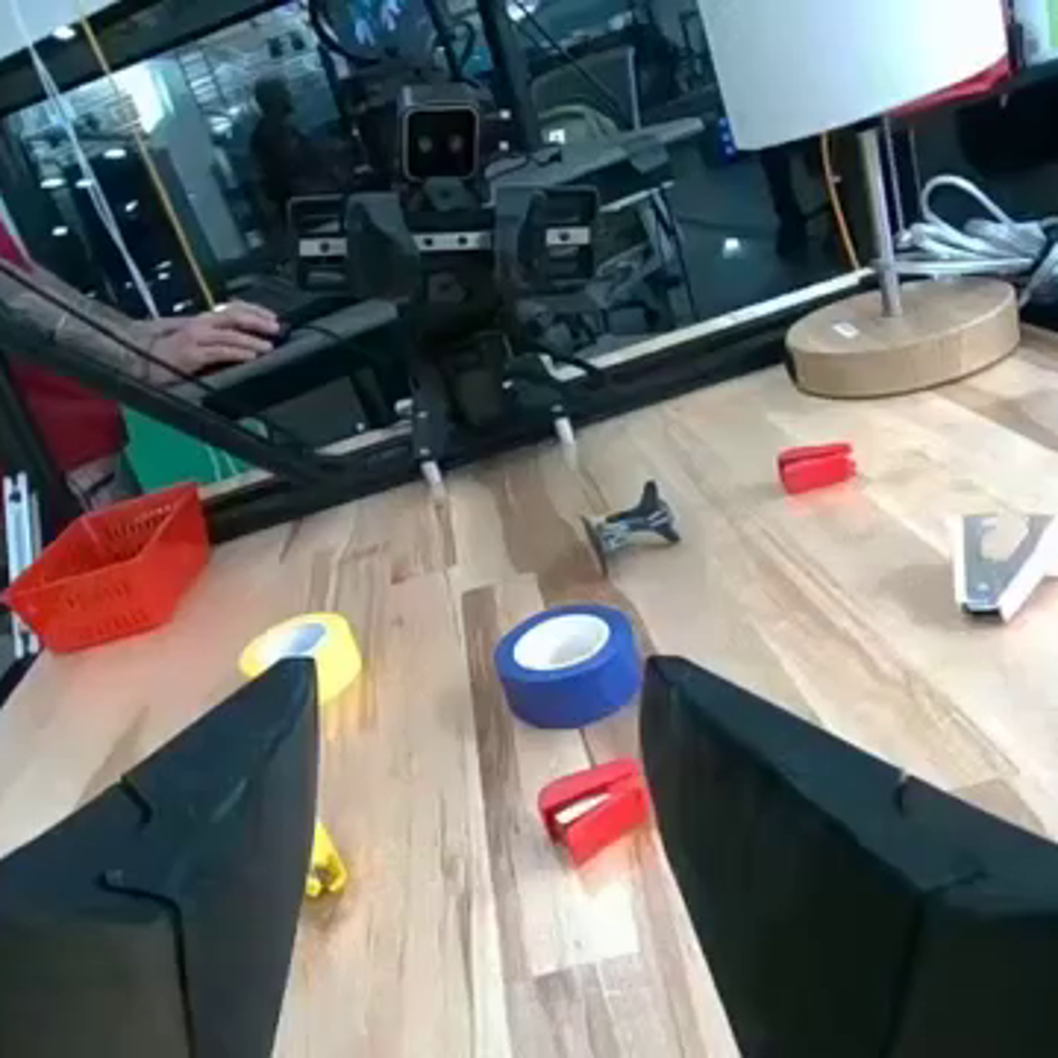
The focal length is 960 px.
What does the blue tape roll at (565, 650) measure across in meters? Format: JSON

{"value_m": 0.058}

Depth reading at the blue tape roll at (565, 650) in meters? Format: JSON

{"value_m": 0.433}

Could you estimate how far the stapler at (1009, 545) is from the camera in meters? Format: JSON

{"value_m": 0.419}

